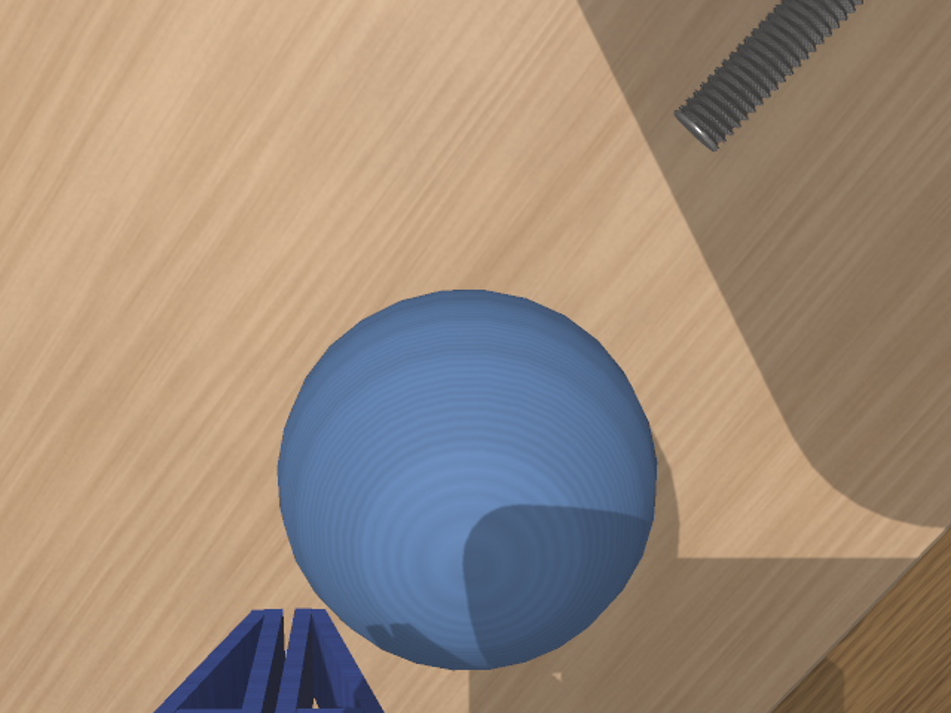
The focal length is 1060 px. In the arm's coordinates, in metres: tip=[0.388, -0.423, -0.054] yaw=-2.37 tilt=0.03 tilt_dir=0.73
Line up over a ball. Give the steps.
Ball: at (467, 479)
Going straight down, the gripper lands at: (319, 525)
Error right in the image ≈ 0.018 m
Error up in the image ≈ 0.008 m
Image right, in the arm's axes = (cos(yaw), sin(yaw)) = (cos(-2.37), sin(-2.37)) = (-0.717, -0.697)
Image up, in the arm's axes = (-sin(yaw), cos(yaw)) = (0.697, -0.717)
Move = error right × image right + error up × image up = 0.018 × (-0.717, -0.697) + 0.008 × (0.697, -0.717) = (-0.007, -0.018) m
Target = tip + move = (0.388, -0.423) + (-0.007, -0.018) = (0.381, -0.441) m
Distance to move = √((-0.007)² + (-0.018)²) = 0.019 m
Lined up to begin with (within 0.02 m)? 0.019 < 0.02, so yes
